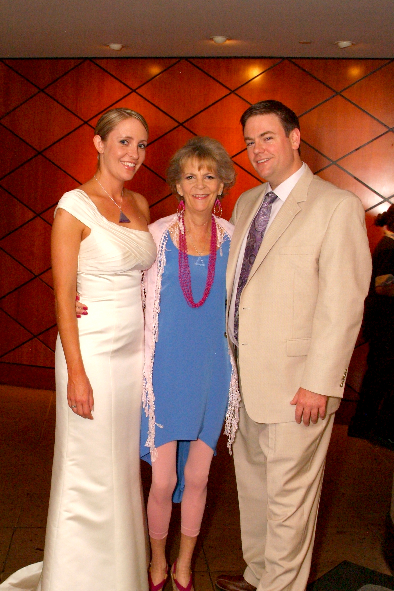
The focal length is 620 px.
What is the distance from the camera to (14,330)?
5692mm

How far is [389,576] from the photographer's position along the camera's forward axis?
2.67 metres

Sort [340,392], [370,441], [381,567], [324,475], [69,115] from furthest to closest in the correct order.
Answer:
[69,115]
[370,441]
[324,475]
[381,567]
[340,392]

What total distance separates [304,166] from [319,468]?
1.08 m

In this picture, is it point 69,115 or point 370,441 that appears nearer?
point 370,441

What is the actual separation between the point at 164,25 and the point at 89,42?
0.77 m

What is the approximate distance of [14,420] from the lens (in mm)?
4718

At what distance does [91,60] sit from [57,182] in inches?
42.1

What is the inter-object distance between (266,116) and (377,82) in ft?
10.8

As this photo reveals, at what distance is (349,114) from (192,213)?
3.18 metres

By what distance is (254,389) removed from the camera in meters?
2.16

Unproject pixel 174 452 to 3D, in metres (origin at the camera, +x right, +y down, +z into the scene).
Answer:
(-0.09, 0.60, 2.35)

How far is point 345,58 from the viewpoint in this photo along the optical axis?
5.03 m

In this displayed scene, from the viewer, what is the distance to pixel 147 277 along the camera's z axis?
2.33 metres

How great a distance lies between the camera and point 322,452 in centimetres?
219

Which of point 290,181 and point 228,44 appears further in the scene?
point 228,44

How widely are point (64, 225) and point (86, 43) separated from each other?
3.42 meters

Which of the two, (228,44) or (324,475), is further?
(228,44)

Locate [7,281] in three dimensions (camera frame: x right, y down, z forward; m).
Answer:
(-1.72, -0.13, 5.66)

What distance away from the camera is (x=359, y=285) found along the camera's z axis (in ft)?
6.61

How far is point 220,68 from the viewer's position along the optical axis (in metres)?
5.21

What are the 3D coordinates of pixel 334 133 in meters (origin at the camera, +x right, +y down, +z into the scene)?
(1.11, -1.31, 5.07)

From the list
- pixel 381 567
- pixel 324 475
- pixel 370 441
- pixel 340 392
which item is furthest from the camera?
pixel 370 441
